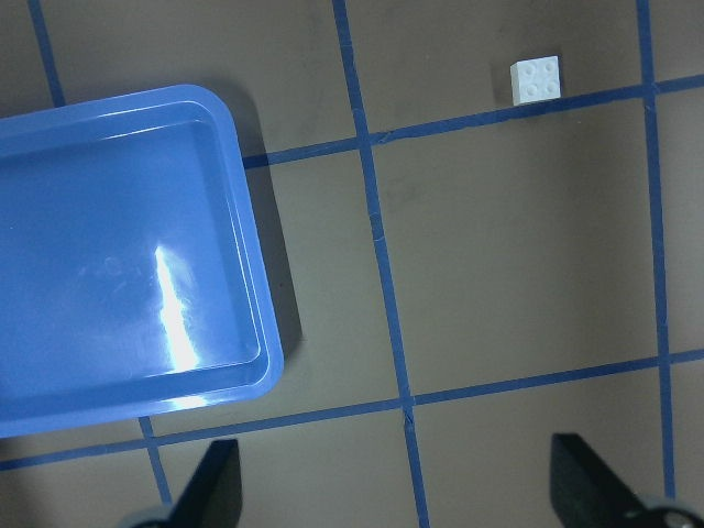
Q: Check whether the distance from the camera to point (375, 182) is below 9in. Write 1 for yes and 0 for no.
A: 0
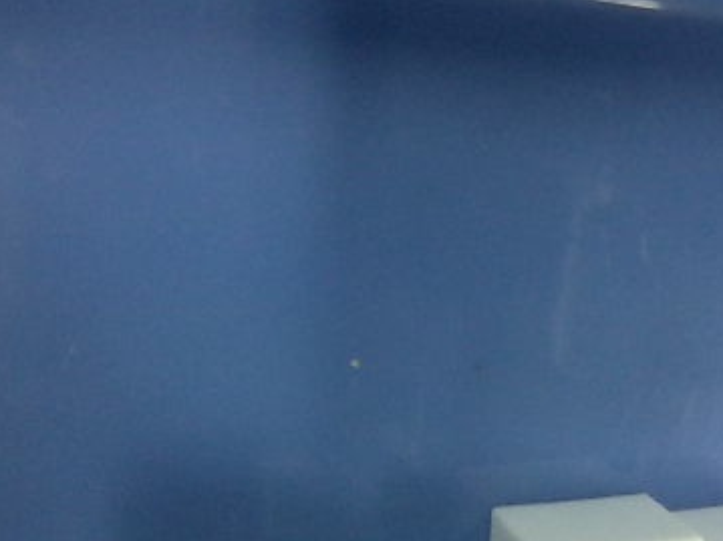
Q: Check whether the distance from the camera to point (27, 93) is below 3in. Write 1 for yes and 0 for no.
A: 0
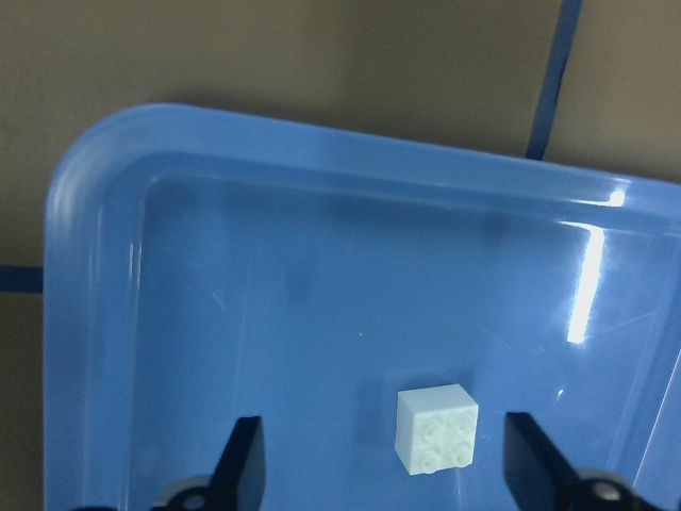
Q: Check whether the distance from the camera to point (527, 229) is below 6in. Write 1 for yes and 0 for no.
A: 0
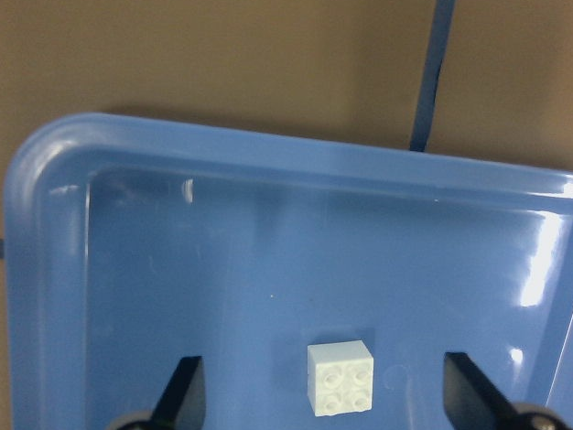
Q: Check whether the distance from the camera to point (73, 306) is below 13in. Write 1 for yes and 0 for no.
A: 1
